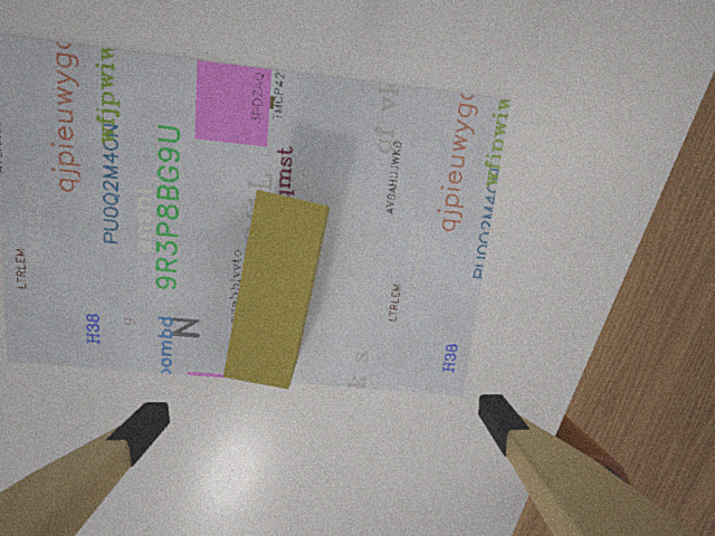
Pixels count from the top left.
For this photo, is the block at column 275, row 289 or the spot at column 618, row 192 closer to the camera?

Looks like the block at column 275, row 289.

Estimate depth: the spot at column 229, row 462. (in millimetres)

Approximately 346 millimetres.

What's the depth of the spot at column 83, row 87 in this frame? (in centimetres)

It's 28.6 centimetres away.

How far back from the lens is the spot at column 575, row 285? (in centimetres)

The spot at column 575, row 285 sits about 33.3 centimetres away.

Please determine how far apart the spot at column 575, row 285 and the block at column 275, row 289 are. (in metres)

Estimated: 0.283 metres.

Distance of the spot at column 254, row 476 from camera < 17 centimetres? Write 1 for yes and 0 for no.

0

